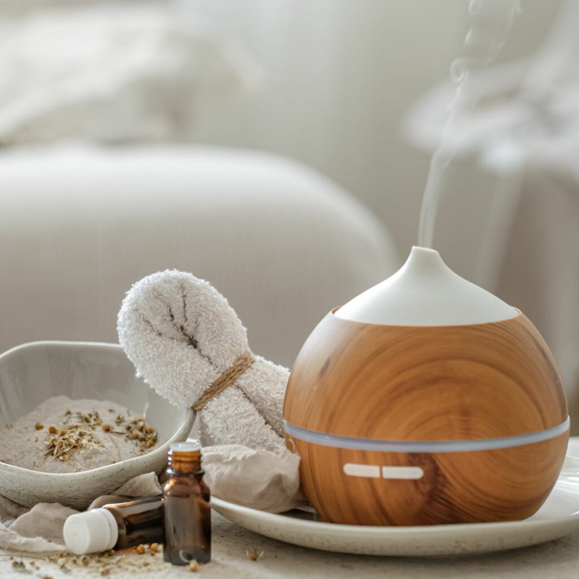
1. Could a parallel gripper set to 20 cm close around the essential oil diffuser? Return JSON.
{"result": true}
2. Hey, how wide's the upright amber bottle at <187, 506>, in centimeters? Return JSON.
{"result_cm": 2.3}
3. What's the overall length of the white diffuser top cap at <426, 298>, in centimeters? Return JSON.
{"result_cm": 9.8}
4. Guess the length of the twine tie around towel at <225, 380>. I need it in centimeters. Return JSON.
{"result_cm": 4.8}
5. Quick check: width of the white bottle cap at <91, 531>, in centimeters? Return JSON.
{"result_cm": 2.2}
